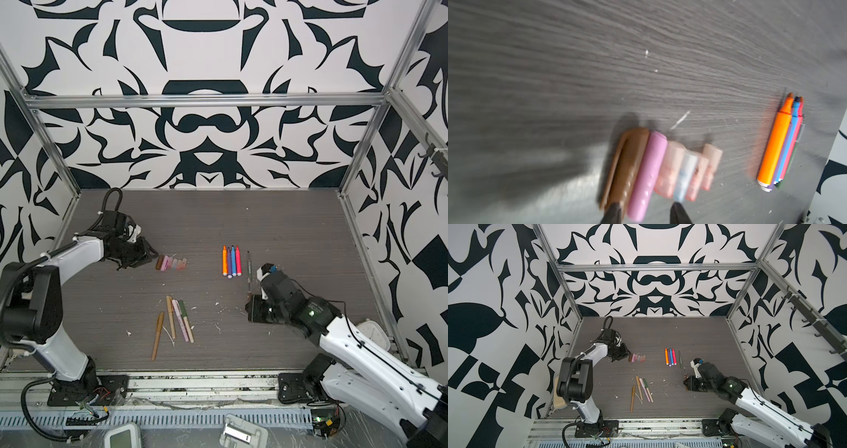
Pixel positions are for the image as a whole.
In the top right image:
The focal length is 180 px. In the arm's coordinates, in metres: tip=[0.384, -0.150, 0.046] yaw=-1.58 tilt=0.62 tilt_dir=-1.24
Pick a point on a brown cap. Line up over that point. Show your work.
Brown cap: at (625, 170)
Spot straight below the gripper: (620, 189)
Gap right in the picture ≈ 0.003 m
Gap up in the picture ≈ 0.012 m
Picture right, in the arm's axes = (cos(yaw), sin(yaw)) = (cos(-1.58), sin(-1.58)) = (-0.009, -1.000)
Picture up, in the arm's axes = (-sin(yaw), cos(yaw)) = (1.000, -0.009)
Move = gap right × picture right + gap up × picture up = 0.003 × (-0.009, -1.000) + 0.012 × (1.000, -0.009) = (0.012, -0.003) m
Goal = tip + move = (0.384, -0.150) + (0.012, -0.003) = (0.396, -0.153) m
Distance to move = √(0.012² + (-0.003)²) = 0.012 m
Lined up before the move (within 0.02 m)? 0.012 < 0.02, so yes
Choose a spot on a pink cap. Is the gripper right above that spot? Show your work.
Pink cap: at (645, 177)
Spot straight below the gripper: (620, 189)
Gap right in the picture ≈ 0.017 m
Gap up in the picture ≈ 0.002 m
Picture right, in the arm's axes = (cos(yaw), sin(yaw)) = (cos(-1.58), sin(-1.58)) = (-0.009, -1.000)
Picture up, in the arm's axes = (-sin(yaw), cos(yaw)) = (1.000, -0.009)
Move = gap right × picture right + gap up × picture up = 0.017 × (-0.009, -1.000) + 0.002 × (1.000, -0.009) = (0.002, -0.017) m
Goal = tip + move = (0.384, -0.150) + (0.002, -0.017) = (0.386, -0.167) m
Distance to move = √(0.002² + (-0.017)²) = 0.017 m
Lined up (within 0.02 m)? 0.017 < 0.02, so yes
